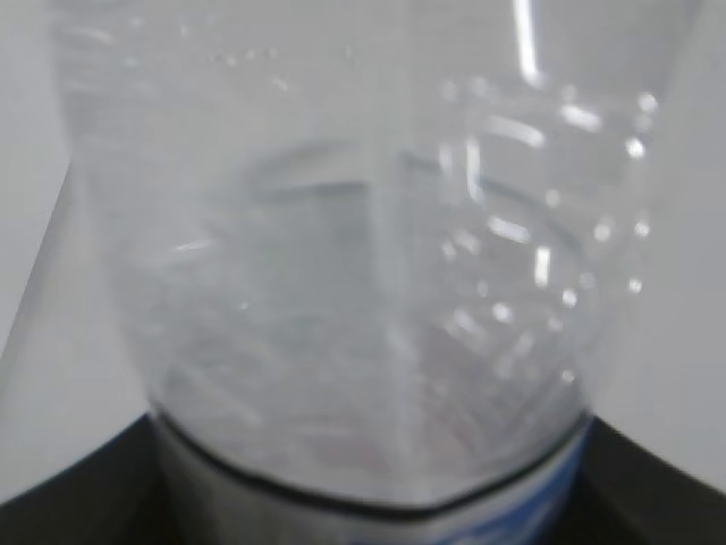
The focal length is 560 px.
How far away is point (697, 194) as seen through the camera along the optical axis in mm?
215

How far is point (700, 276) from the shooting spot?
0.647 feet

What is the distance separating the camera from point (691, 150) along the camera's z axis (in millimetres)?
228

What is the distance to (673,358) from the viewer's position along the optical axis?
0.189 m

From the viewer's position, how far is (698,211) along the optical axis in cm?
21.1

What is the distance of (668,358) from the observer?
0.619ft

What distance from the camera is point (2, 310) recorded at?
0.626 ft

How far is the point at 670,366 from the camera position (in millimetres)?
188

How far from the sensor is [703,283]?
0.641ft
